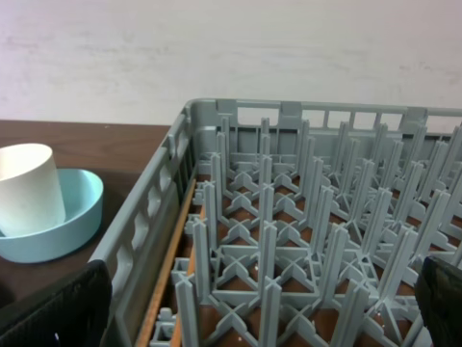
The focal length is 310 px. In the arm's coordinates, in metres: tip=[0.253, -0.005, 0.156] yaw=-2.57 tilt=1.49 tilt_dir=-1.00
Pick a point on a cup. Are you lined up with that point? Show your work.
Cup: pixel (12, 184)
Where the gripper would land, going straight down: below the picture
Offset right in the picture ≈ -0.217 m
Offset up in the picture ≈ 0.164 m
Picture right, in the arm's axes = (cos(yaw), sin(yaw)) = (cos(-2.57), sin(-2.57)) = (-0.841, -0.541)
Picture up, in the arm's axes = (-sin(yaw), cos(yaw)) = (0.541, -0.841)
Move = offset right × picture right + offset up × picture up = -0.217 × (-0.841, -0.541) + 0.164 × (0.541, -0.841) = (0.271, -0.021) m
Goal = tip + move = (0.253, -0.005) + (0.271, -0.021) = (0.524, -0.026) m
Length of the move = √(0.271² + (-0.021)²) = 0.272 m
Lined up (within 0.02 m)? 0.272 ≥ 0.02, so no
